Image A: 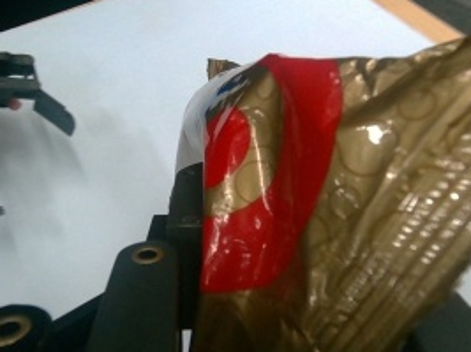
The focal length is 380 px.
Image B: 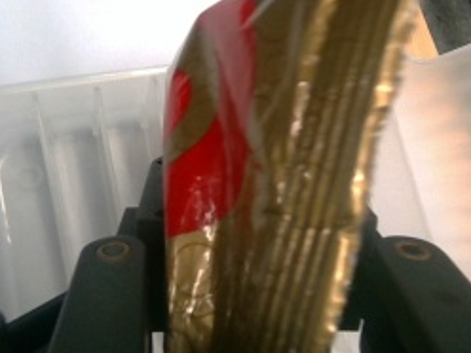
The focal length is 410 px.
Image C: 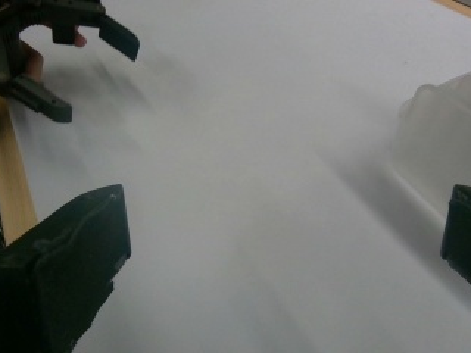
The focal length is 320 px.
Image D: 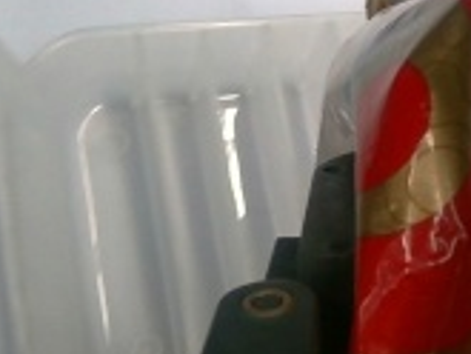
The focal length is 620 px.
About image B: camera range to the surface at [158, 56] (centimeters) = 23.2
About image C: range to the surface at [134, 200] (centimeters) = 25.5
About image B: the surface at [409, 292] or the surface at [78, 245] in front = surface at [409, 292]
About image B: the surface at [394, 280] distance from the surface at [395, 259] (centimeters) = 0.6
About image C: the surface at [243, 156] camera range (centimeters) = 26.9
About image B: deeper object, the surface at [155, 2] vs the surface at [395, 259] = surface at [155, 2]
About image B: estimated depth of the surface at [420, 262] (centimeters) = 7.7
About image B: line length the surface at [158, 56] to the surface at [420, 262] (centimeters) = 19.3
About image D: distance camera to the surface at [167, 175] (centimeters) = 28.3
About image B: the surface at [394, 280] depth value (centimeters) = 7.3
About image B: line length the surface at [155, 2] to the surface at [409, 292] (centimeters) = 21.9
